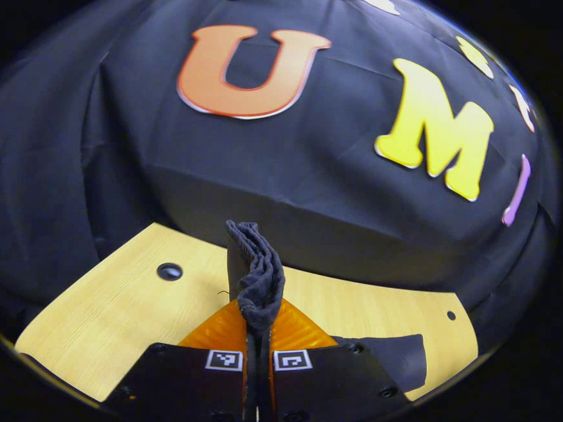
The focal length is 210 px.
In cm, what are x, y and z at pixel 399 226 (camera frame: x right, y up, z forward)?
(25.5, -3.7, 38.8)

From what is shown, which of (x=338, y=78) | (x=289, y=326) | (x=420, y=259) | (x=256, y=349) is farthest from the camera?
(x=420, y=259)

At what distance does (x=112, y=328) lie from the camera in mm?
173

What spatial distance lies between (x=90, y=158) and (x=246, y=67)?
0.41 metres

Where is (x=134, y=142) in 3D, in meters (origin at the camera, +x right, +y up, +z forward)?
(-0.322, 0.177, 0.347)

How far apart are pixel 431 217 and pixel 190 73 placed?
62.9cm

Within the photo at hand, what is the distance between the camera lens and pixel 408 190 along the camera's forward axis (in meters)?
0.35

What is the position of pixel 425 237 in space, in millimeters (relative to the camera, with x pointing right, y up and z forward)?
(348, -70, 402)

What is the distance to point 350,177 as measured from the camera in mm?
354

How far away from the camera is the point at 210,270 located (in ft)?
1.22

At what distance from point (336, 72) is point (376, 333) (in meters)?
0.58

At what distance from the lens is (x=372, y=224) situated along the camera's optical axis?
38.7 cm

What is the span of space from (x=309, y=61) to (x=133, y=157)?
440mm

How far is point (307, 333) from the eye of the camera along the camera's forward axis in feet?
0.30

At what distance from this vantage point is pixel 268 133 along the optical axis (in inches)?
13.58

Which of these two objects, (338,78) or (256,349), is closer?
(256,349)

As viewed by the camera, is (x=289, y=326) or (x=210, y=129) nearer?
(x=289, y=326)

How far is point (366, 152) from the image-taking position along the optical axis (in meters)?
0.33

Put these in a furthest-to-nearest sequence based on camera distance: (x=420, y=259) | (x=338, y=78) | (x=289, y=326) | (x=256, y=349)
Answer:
(x=420, y=259) → (x=338, y=78) → (x=289, y=326) → (x=256, y=349)

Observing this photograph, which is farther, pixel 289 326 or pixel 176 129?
pixel 176 129

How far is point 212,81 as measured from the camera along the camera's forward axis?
31.5 centimetres

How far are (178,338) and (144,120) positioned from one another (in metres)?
0.48

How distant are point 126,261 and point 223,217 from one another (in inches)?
9.15
